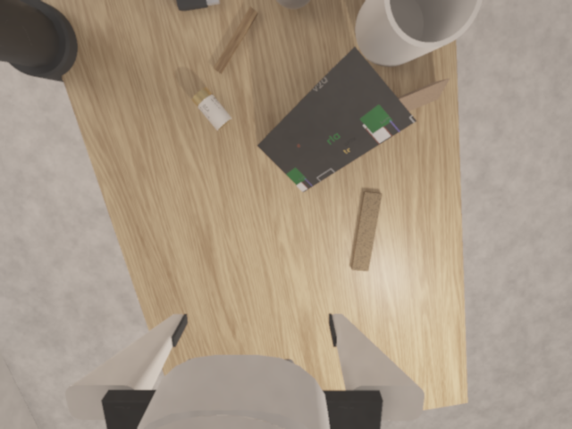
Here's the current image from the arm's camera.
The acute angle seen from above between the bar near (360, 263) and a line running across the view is 85°.
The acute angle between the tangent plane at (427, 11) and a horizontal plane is 89°.
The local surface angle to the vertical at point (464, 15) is 0°.
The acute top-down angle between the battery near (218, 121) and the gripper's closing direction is 52°.
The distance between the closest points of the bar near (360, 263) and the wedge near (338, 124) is 6.2 centimeters.
